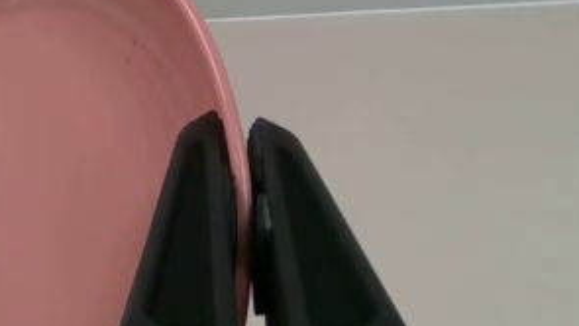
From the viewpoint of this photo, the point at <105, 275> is 14.0 centimeters away.
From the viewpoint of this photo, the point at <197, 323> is 7.8 centimeters away.
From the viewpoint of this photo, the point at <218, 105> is 11.3 centimeters away.
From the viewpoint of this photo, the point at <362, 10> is 85.3 centimeters away.
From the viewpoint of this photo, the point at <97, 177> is 14.4 centimeters away.
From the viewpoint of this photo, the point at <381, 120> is 64.4 centimeters away.
